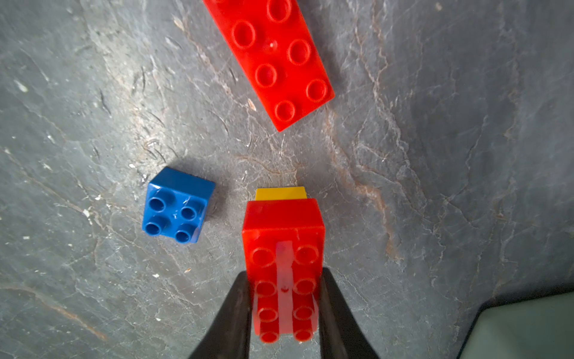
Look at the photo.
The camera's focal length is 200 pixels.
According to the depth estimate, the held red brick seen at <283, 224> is 0.078 meters from the camera.
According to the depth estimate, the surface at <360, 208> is 0.146 meters from the camera.
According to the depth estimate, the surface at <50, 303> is 0.162 meters from the camera.
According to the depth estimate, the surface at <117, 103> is 0.106 meters from the camera.
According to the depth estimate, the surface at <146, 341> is 0.191 meters from the camera.
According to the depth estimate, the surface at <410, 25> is 0.102 meters from the camera.
